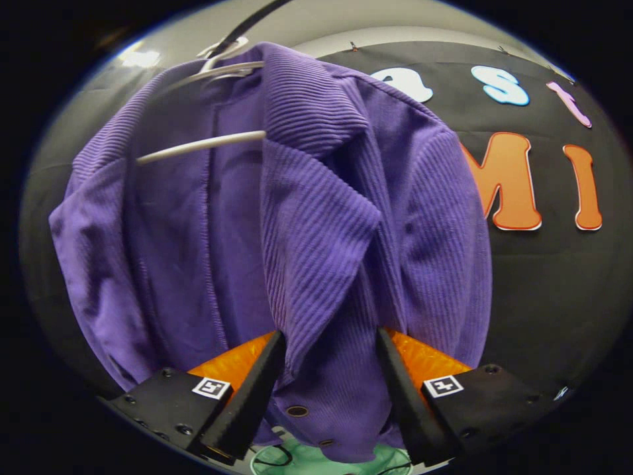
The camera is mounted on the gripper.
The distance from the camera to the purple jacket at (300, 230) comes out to 96mm.
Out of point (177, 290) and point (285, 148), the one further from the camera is point (177, 290).
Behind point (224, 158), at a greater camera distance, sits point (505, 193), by 245mm.
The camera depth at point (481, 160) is 415mm.
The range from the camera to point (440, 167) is 102mm.
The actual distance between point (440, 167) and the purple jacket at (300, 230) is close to 90mm.
